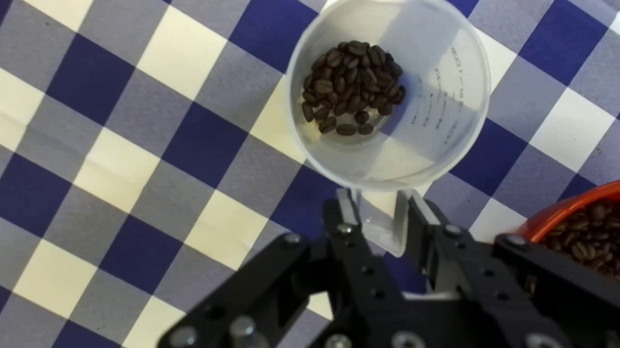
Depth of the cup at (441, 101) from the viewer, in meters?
approx. 0.19 meters
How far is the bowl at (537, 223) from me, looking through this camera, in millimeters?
approx. 191 millimeters
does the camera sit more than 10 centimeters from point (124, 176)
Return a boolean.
true
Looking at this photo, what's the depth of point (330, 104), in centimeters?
approx. 22 centimeters
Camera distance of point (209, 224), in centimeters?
approx. 24 centimeters
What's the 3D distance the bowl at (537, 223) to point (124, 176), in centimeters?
approx. 25 centimeters
